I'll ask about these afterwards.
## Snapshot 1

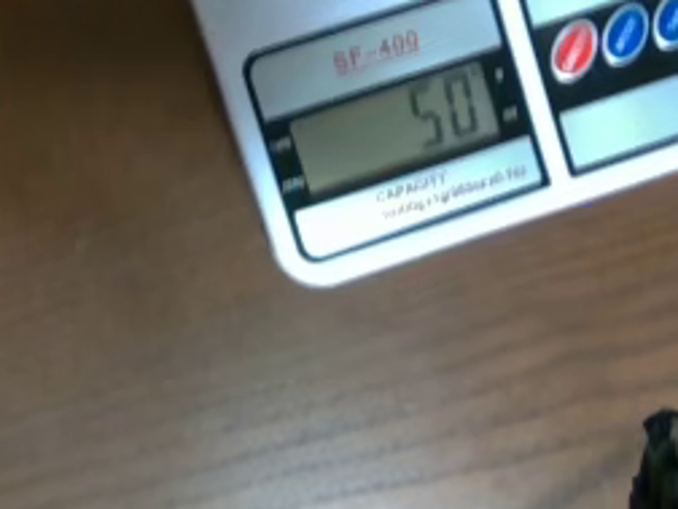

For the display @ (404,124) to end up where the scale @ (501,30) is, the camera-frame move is 2.5 centimetres right, 2.4 centimetres up and 0.1 centimetres forward.
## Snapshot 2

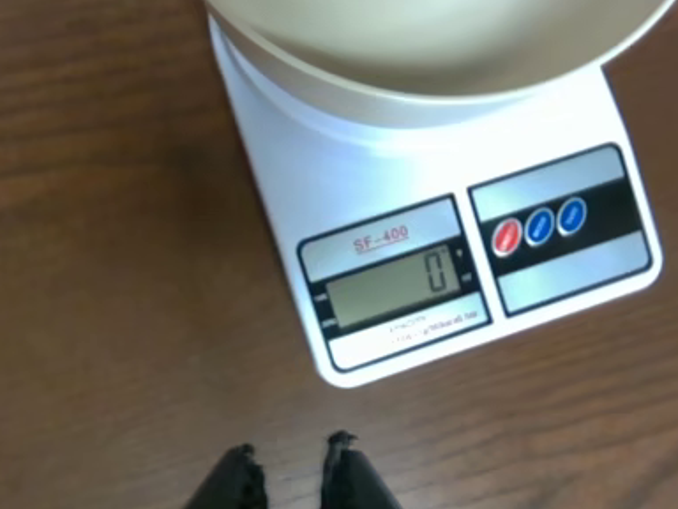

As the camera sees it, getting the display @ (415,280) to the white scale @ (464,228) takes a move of 2.0 centimetres right, 2.1 centimetres up and 0.1 centimetres forward.
